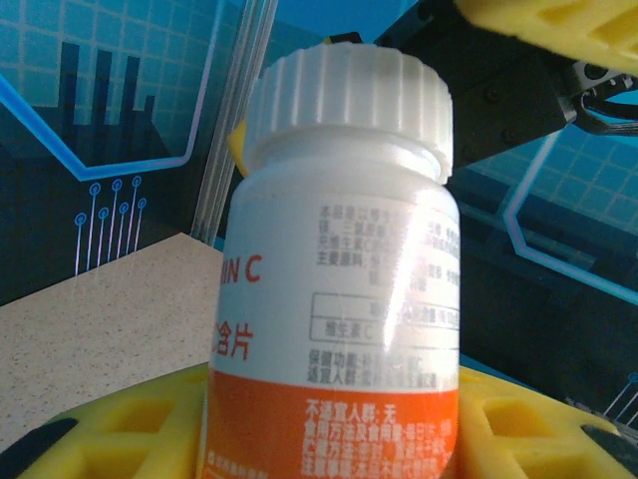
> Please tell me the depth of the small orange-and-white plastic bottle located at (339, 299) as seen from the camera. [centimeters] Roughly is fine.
5 cm, roughly.
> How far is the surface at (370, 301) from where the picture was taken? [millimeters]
Maybe 51 mm.
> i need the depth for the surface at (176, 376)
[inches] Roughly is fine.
Depth: 3 in.
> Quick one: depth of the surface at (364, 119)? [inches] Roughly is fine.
Close to 2 in.
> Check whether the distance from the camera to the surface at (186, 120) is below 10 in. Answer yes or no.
No
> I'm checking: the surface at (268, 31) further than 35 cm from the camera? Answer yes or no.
Yes
